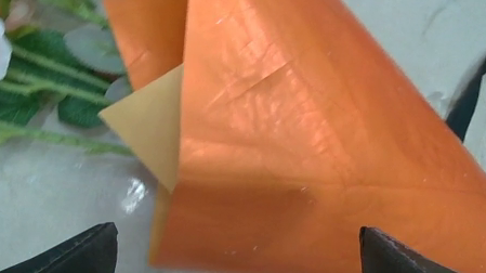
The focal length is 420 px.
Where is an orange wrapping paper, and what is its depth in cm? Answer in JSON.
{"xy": [300, 141], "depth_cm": 17.9}
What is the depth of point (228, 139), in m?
0.168
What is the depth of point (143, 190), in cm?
26.6
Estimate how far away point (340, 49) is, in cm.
19.5
